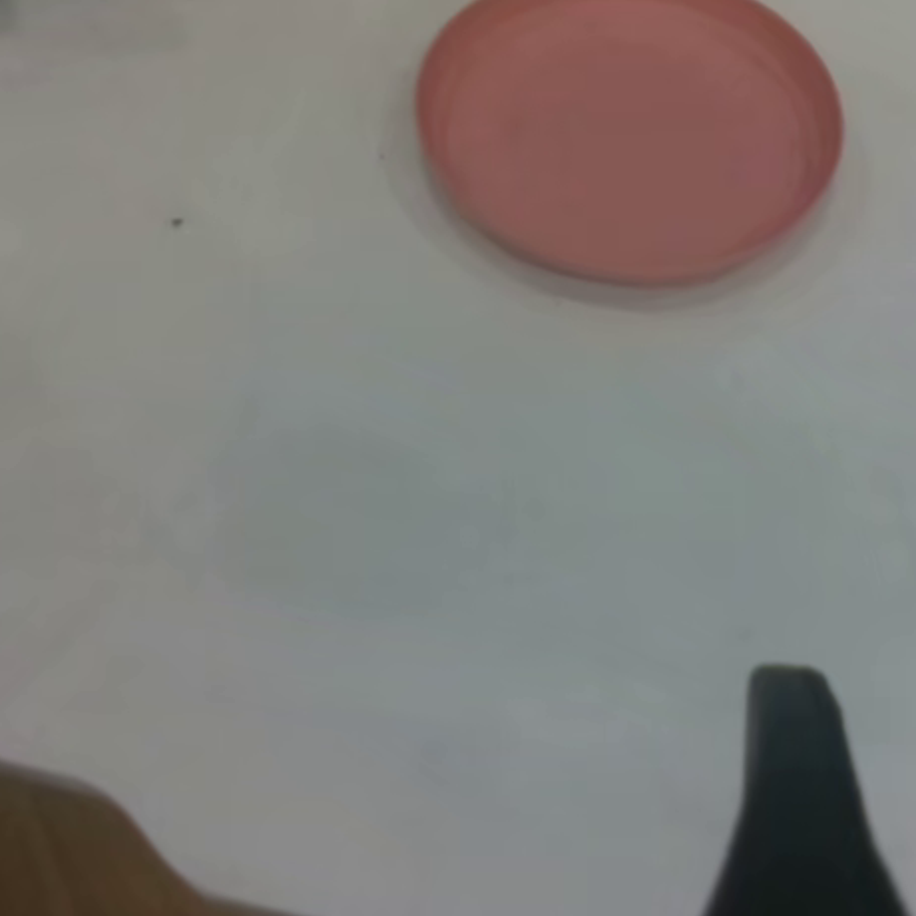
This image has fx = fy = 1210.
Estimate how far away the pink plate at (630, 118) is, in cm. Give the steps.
True size ≈ 19.8 cm
Opposite edges: (419, 125), (841, 125)
Size in pixels = 841 - 419 = 422 px
Depth = focal length · true size / size in pixels = 1210 · 19.8 / 422 = 56.8 cm
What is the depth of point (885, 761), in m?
0.434
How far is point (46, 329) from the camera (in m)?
0.511
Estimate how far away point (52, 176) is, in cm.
55.4
